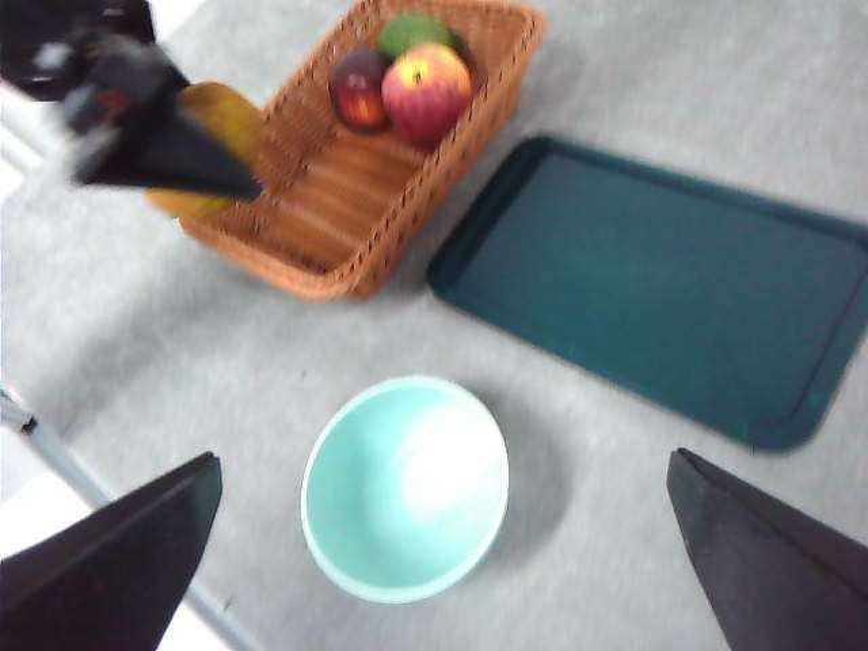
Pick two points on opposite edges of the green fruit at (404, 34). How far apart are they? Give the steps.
Physical size ≈ 6.1 cm
Edge pixels: (376, 40), (447, 26)
Apparent size = √((447 - 376)² + (40 - 26)²) = 72 px
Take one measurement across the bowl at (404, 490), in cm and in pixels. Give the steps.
Physical size ≈ 12.4 cm
Edge pixels: (404, 377), (404, 602)
Apparent size = 602 - 377 = 225 px
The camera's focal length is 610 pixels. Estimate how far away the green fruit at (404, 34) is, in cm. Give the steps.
Distance from the camera = focal length · physical size / apparent size = 610 · 6.1 / 72 = 51.7 cm
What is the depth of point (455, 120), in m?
0.463
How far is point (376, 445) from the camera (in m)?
0.385
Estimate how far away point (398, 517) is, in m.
0.384
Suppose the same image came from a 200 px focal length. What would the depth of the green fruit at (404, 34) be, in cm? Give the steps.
Distance from the camera = focal length · physical size / apparent size = 200 · 6.1 / 72 = 16.9 cm
